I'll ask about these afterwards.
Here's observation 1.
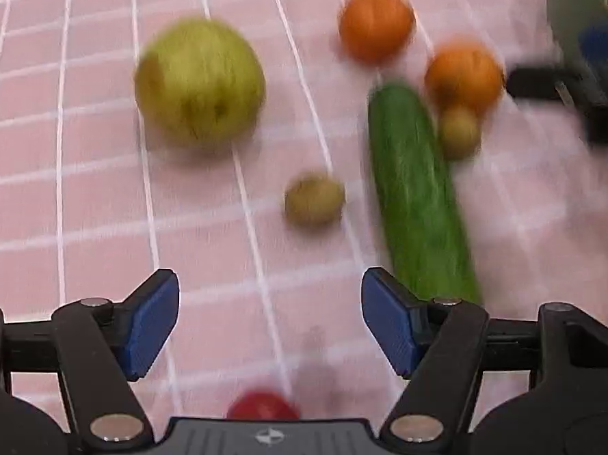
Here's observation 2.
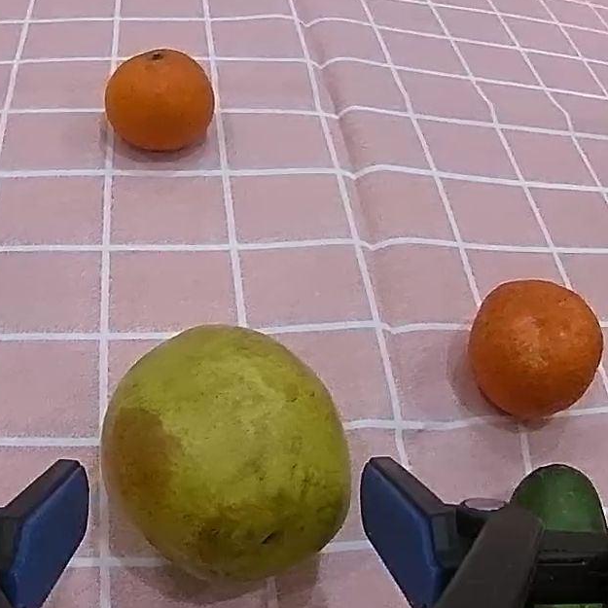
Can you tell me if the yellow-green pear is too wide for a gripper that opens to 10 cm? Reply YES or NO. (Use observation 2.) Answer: NO
